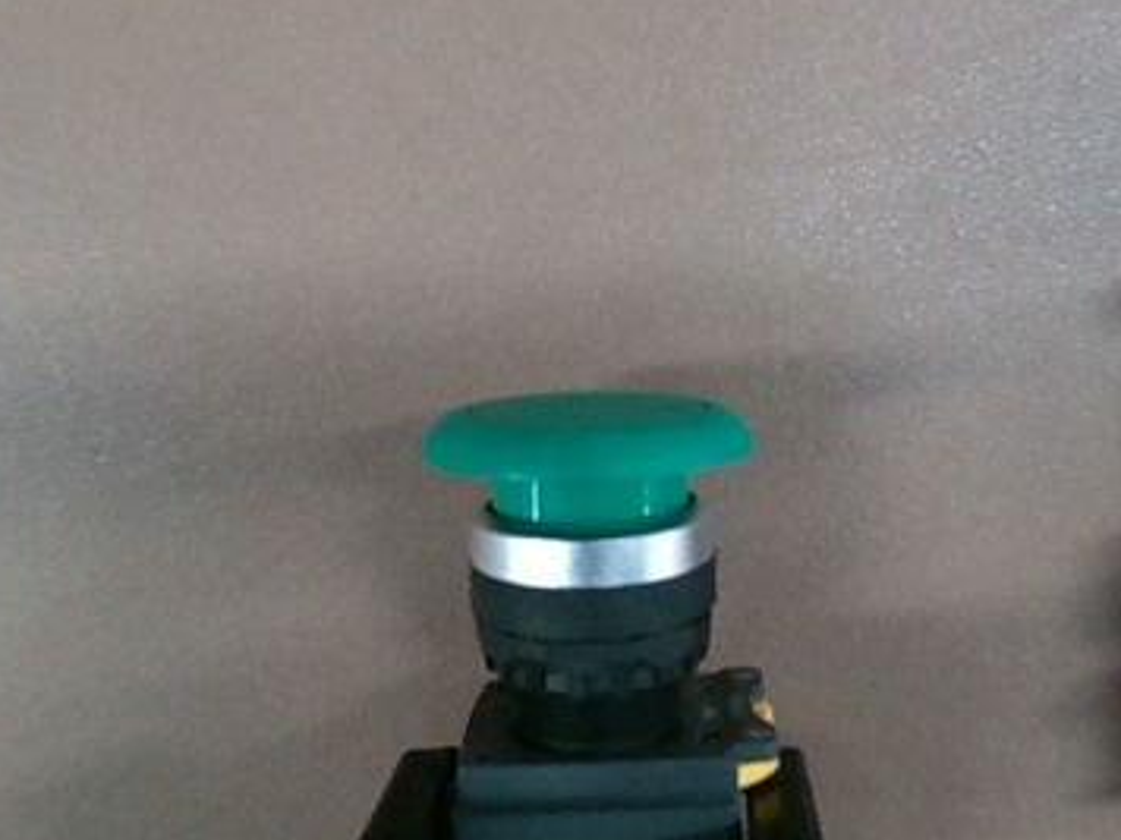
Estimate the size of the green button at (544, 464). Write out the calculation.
True size ≈ 3.5 cm
Endpoints: (429, 464), (728, 464)
Size in pixels = 728 - 429 = 299 px
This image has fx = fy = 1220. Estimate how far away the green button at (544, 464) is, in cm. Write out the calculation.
Distance from the camera = focal length × true size / size in pixels = 1220 × 3.5 / 299 = 14.3 cm
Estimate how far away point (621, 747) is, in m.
0.139
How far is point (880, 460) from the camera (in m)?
0.178
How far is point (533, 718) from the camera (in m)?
0.140
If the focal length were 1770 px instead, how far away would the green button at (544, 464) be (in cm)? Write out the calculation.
Distance from the camera = focal length × true size / size in pixels = 1770 × 3.5 / 299 = 20.7 cm
